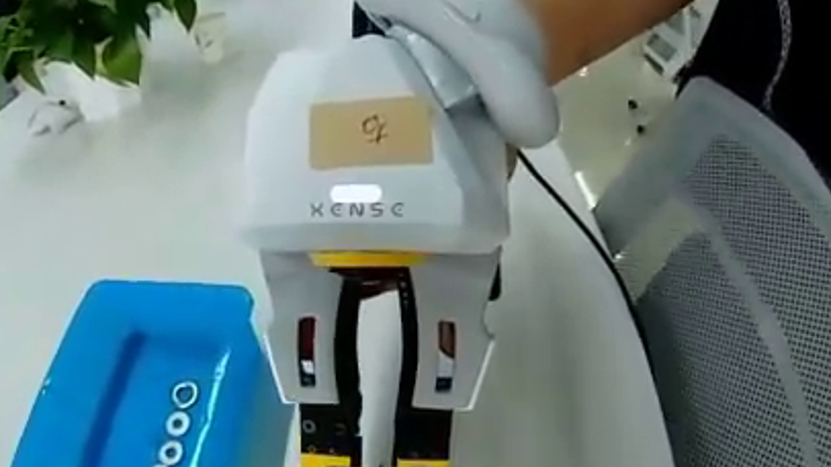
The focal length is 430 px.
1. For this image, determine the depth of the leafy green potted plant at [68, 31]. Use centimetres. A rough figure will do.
About 37 centimetres.
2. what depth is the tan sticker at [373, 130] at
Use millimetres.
About 85 millimetres.
